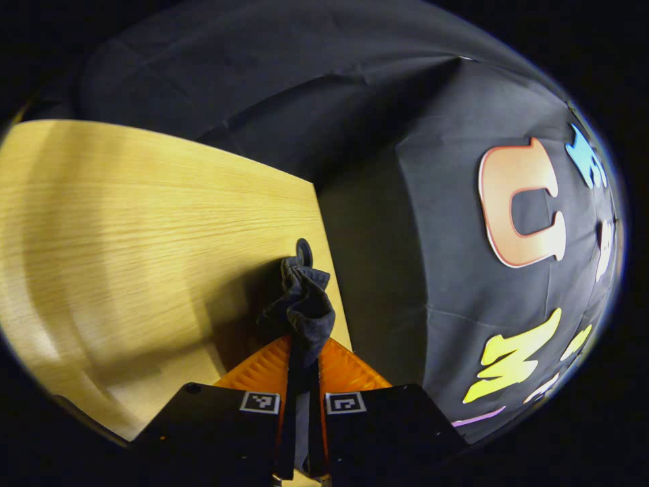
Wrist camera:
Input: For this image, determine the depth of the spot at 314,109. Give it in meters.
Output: Approximately 0.35 m.
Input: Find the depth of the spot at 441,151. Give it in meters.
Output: Roughly 0.31 m from the viewpoint.
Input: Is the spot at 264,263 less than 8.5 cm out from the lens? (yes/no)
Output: no
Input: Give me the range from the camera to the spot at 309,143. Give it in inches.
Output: It's roughly 15 in from the lens.
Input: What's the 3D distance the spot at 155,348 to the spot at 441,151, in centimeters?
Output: 46 cm or so.
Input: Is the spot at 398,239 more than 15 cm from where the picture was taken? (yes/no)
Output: yes
